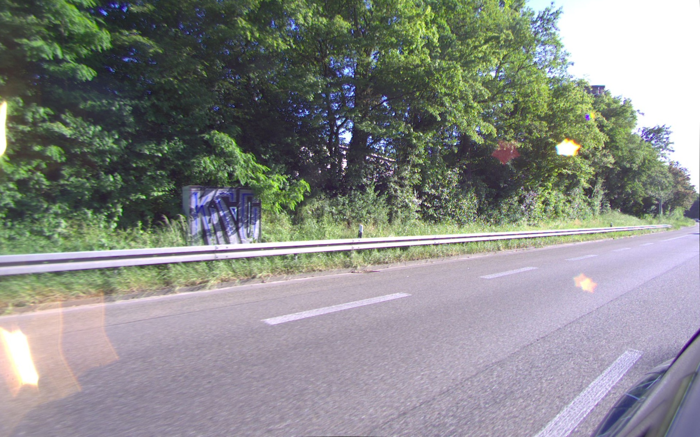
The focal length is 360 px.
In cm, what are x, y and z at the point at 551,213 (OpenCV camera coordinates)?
(1682, -10, 2955)

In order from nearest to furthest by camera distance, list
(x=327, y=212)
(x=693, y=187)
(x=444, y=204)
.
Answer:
(x=327, y=212)
(x=444, y=204)
(x=693, y=187)

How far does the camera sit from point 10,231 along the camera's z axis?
25.0 ft

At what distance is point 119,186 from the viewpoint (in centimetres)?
971

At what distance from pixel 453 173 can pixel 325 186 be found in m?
7.66

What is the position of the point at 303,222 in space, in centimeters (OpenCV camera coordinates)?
(-155, 30, 1339)

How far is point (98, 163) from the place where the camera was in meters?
9.40

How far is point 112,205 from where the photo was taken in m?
9.30

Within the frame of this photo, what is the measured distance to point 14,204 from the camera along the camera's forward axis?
8.03m

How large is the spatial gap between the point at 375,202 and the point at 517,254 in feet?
19.9

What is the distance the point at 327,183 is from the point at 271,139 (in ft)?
11.0

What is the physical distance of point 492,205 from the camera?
860 inches

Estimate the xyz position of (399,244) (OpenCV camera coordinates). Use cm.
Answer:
(174, 94, 1177)

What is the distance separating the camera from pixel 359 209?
15178 millimetres

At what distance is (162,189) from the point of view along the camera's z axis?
10241mm

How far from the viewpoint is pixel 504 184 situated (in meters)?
23.8

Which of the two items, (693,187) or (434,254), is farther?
(693,187)

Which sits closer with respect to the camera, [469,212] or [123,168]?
[123,168]

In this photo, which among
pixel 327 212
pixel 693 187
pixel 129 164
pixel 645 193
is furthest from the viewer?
pixel 693 187

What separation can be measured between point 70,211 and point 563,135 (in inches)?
1102

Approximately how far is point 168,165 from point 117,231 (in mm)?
2251

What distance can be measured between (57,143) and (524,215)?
2495 centimetres

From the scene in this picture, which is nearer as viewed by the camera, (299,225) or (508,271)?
(508,271)
